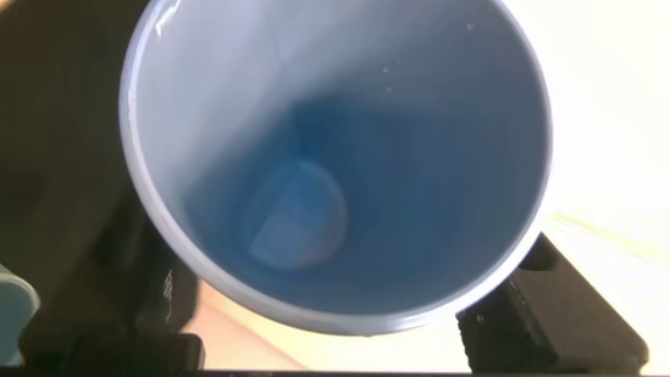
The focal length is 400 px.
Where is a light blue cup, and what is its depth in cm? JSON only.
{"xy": [337, 37], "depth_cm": 11.0}
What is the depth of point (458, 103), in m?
0.099
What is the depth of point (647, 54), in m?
0.350
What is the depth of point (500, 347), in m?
0.076
